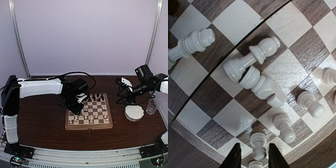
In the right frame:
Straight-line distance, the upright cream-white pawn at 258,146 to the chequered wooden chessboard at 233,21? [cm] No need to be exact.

11cm

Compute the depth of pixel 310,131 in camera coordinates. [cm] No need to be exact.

11cm

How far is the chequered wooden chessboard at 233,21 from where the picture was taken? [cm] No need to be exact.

8cm

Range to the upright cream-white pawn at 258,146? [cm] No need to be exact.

10cm

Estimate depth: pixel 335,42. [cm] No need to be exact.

9cm

